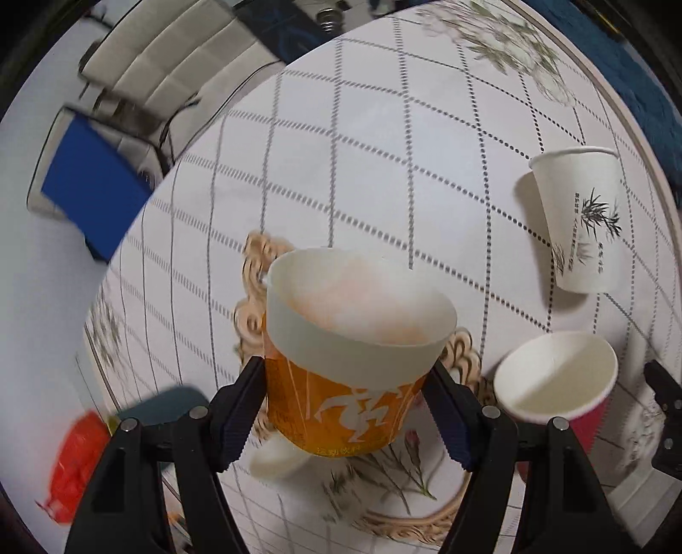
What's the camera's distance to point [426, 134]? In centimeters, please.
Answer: Around 17.2 centimeters.
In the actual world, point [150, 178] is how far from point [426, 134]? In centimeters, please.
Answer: Around 80.7 centimeters.
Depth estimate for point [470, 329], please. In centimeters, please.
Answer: Around 17.6 centimeters.
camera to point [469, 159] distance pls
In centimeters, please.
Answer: Around 16.6 centimeters.
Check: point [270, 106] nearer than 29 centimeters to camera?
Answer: Yes.
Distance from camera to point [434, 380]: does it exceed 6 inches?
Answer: No.
